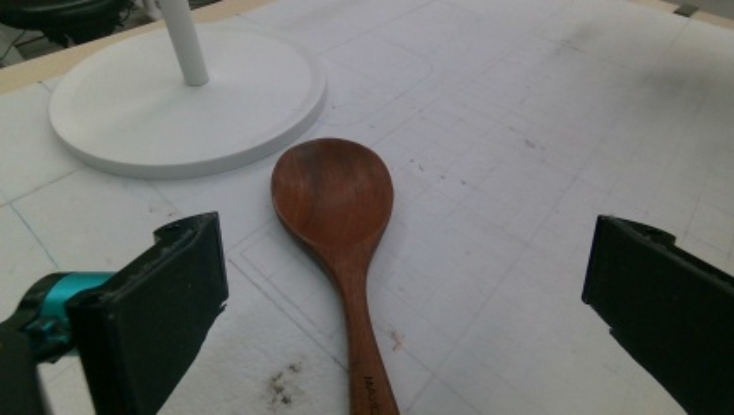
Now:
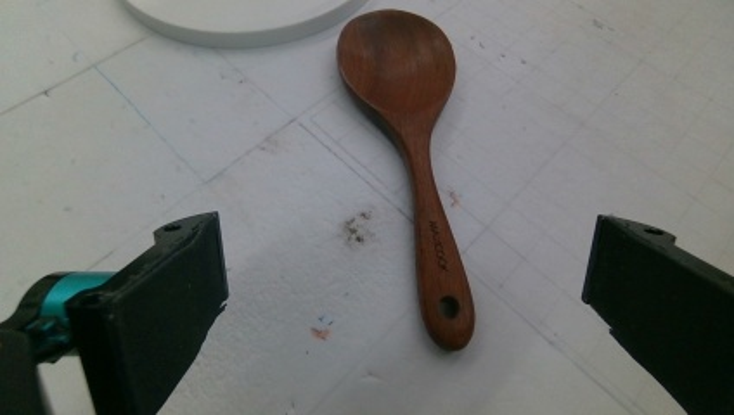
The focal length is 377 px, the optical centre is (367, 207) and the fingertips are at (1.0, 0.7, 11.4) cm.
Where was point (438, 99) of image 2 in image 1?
[376, 228]
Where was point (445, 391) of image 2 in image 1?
out of view
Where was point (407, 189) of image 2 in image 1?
[343, 332]
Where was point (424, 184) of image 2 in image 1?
[359, 328]
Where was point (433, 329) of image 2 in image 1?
out of view
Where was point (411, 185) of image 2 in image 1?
[346, 329]
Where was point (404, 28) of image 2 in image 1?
[341, 155]
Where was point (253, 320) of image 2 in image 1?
out of view
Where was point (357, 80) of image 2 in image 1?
[291, 210]
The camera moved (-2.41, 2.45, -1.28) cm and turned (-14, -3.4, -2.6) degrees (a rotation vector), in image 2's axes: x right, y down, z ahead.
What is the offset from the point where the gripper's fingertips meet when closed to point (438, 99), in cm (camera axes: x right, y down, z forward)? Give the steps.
In image 1: (376, 228)
Lens distortion: small
With the camera's turn undone = (376, 228) rotated by (14, 3.4, 2.6) degrees = (400, 136)
Shift in x = 400 − 438 = -38 px
Pixels from centre = 400 − 367 = 33 px
Depth = (focal length × move right − pixels from centre × move ahead) ÷ shift = (377 × (-2.41) − 33 × (-1.28)) ÷ (-38) = (-908.57 − (-42.24)) ÷ (-38) = -866.33 ÷ (-38) = 22.8 cm
Right of the camera = (x − centre x) × depth ÷ focal length = (438 − 367) × 22.8 ÷ 377 = 4.3 cm
Down from the camera = (y − centre y) × depth ÷ focal length = (99 − 207) × 22.8 ÷ 377 = -6.5 cm
From the fingertips = (right, down, depth) − fingertips = (4.3, -6.5, 22.8) − (1.0, 0.7, 11.4) = (3.3, -7.2, 11.4) cm
Would closing now pinch that exact spot? no
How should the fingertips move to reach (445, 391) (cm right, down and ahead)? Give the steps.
In image 1: out of view, so can't triangulate
Depth ≈ 16.3 cm
Right of the camera = (x − centre x) × depth ÷ focal length = (445 − 367) × 16.3 ÷ 377 = 3.4 cm
Down from the camera = (y − centre y) × depth ÷ focal length = (391 − 207) × 16.3 ÷ 377 = 8.0 cm
From the fingertips = (right, down, depth) − fingertips = (3.4, 8.0, 16.3) − (1.0, 0.7, 11.4) = (2.4, 7.3, 4.9) cm
Would closing now pinch that exact spot? no
